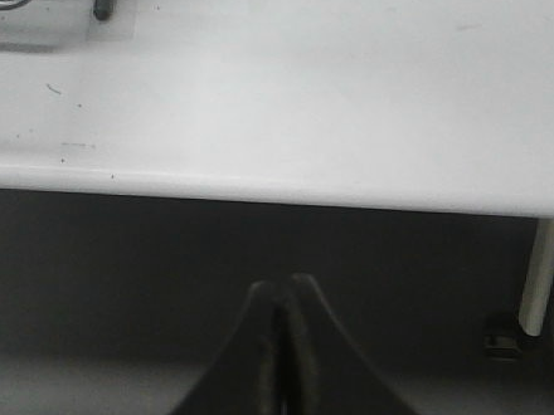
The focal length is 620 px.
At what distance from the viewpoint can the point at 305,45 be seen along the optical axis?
1.327 feet

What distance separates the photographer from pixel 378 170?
38.0cm

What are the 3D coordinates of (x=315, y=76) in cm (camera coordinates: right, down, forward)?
(2.5, -8.6, 39.8)

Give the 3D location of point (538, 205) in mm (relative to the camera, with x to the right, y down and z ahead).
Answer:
(158, -1, 379)

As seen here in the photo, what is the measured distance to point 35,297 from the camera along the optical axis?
1035 millimetres

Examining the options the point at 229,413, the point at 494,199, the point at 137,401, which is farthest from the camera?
the point at 137,401

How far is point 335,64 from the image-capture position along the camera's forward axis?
401 millimetres

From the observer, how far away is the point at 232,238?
1043 millimetres

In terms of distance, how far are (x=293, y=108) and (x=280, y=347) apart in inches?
12.33

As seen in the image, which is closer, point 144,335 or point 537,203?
point 537,203

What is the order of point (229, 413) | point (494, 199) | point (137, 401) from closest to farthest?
1. point (229, 413)
2. point (494, 199)
3. point (137, 401)

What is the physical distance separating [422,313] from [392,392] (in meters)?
0.989

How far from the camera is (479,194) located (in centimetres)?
37.7

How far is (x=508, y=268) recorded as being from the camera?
3.431ft

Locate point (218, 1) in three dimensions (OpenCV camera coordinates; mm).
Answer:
(-40, -140, 413)

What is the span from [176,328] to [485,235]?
53.0 centimetres

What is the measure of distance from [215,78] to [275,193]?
8.6 centimetres

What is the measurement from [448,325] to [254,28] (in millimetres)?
751

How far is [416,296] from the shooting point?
1.035 meters

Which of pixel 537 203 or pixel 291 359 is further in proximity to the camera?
pixel 537 203

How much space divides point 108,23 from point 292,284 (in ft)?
1.120

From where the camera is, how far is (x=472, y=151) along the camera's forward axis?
0.385 m

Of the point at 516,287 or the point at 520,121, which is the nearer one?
the point at 520,121
